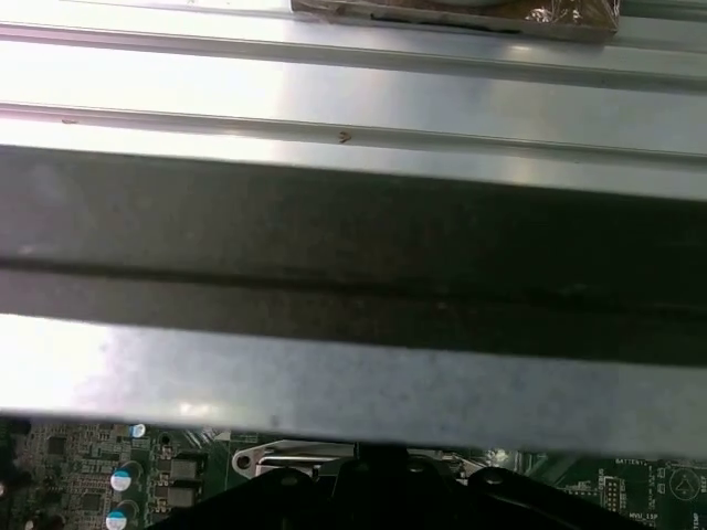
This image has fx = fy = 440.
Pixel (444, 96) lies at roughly 21.5 cm from the camera.
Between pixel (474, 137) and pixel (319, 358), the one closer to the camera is pixel (319, 358).
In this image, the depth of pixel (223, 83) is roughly 21.3 cm.
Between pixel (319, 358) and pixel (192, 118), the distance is 13.2 cm.
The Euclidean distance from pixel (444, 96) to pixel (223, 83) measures 10.8 cm.
